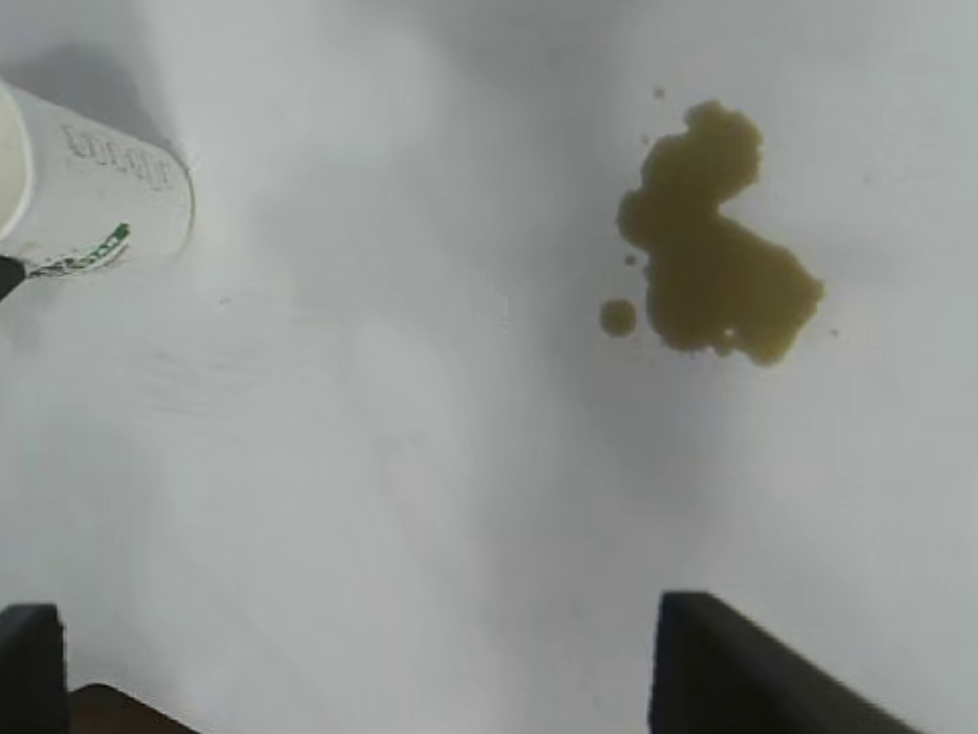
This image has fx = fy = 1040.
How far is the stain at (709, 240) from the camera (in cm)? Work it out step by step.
Actual size ~ 7.1 cm
Endpoints: (667, 136), (761, 364)
Size in pixels = sqrt((761 - 667)**2 + (364 - 136)**2) = 247 px
Depth = focal length * actual size / size in pixels = 1040 * 7.1 / 247 = 29.9 cm
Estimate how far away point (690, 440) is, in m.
0.314
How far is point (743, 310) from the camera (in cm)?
29.9
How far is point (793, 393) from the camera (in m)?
0.294
